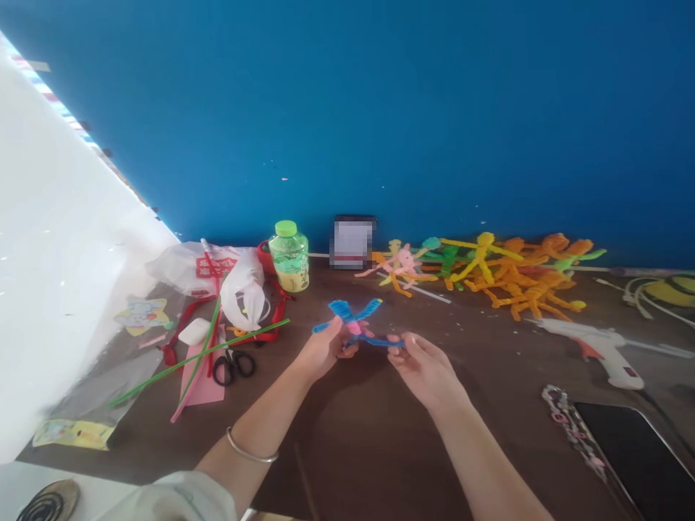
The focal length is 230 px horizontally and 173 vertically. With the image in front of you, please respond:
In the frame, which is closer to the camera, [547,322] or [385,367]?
[385,367]

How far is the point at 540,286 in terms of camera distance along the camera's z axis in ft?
1.673

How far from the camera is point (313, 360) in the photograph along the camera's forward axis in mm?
305

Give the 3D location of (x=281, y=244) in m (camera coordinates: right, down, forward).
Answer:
(-0.100, -0.033, 0.337)

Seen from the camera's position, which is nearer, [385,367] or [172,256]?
[385,367]

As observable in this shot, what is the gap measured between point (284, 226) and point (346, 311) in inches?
7.12

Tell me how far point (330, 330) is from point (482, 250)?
351mm

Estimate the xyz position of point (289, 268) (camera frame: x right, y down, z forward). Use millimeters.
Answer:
(-97, 17, 372)

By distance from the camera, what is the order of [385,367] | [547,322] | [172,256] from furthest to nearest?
1. [547,322]
2. [172,256]
3. [385,367]

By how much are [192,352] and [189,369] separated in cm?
3.8

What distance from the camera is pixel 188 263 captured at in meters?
0.404

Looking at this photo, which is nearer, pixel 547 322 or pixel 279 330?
pixel 279 330

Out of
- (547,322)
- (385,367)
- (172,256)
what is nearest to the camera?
(385,367)

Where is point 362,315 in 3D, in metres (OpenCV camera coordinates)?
(0.019, 0.099, 0.327)

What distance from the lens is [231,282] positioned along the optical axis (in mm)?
346

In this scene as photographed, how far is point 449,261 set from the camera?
517 mm

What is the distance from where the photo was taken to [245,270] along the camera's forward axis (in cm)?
38.5

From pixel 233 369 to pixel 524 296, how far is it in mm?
539

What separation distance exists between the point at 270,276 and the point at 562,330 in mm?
514

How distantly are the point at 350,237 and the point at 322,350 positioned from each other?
436mm

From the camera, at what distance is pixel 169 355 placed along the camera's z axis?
334 millimetres

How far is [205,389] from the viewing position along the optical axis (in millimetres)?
307

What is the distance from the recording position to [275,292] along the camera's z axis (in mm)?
454
